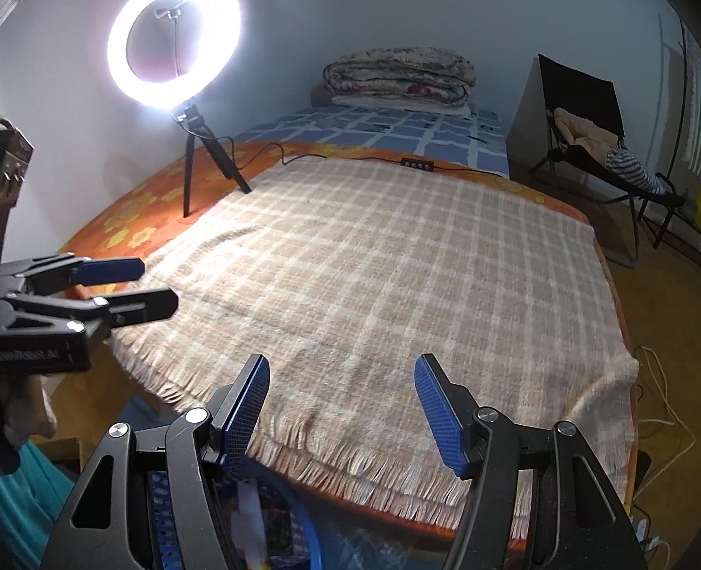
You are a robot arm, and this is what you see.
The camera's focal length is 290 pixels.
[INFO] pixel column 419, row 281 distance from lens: 12 in
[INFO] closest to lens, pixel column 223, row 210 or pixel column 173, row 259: pixel column 173, row 259
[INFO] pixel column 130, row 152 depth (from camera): 24 in
